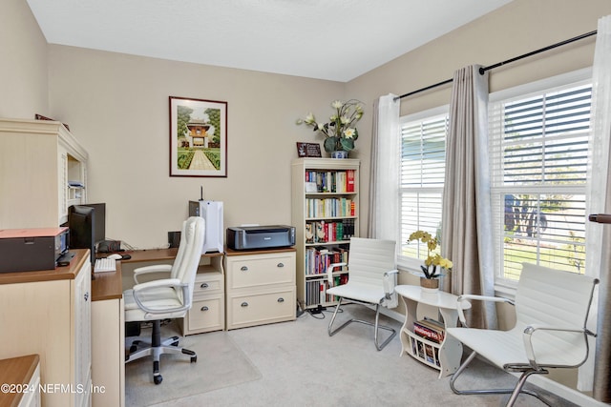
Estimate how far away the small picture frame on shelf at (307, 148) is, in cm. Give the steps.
Endpoints: (296, 149), (321, 149)
Actual span ≈ 29.0 cm
Span in pixels = 321 - 296 = 25 px
Focal length ≈ 380 px
Distance = focal length × actual span / span in pixels = 380 × 29.0 / 25 = 440.8 cm
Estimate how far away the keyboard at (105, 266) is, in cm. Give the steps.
Endpoints: (94, 265), (116, 265)
Actual span ≈ 16.7 cm
Span in pixels = 116 - 94 = 22 px
Distance = focal length × actual span / span in pixels = 380 × 16.7 / 22 = 288.5 cm
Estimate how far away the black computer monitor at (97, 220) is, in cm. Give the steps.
Endpoints: (92, 203), (103, 240)
Actual span ≈ 34.1 cm
Span in pixels = √((103 - 92)² + (240 - 203)²) = 39 px
Distance = focal length × actual span / span in pixels = 380 × 34.1 / 39 = 332.3 cm
